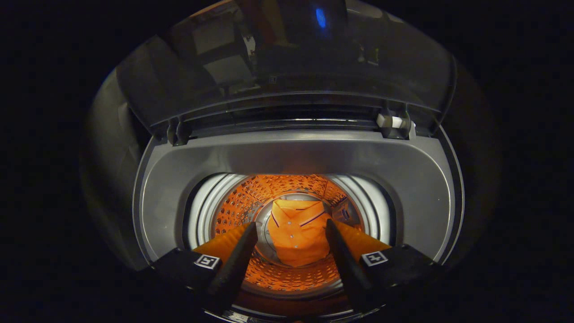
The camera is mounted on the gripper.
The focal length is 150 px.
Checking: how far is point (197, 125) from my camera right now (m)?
Close to 0.135 m.
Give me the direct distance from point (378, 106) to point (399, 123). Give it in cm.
It's about 2.5 cm.
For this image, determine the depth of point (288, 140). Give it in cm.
Maybe 11.3 cm.
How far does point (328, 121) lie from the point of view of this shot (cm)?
Looks like 11.6 cm.
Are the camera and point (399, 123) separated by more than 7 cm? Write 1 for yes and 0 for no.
1
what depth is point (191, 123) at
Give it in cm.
13.3 cm.
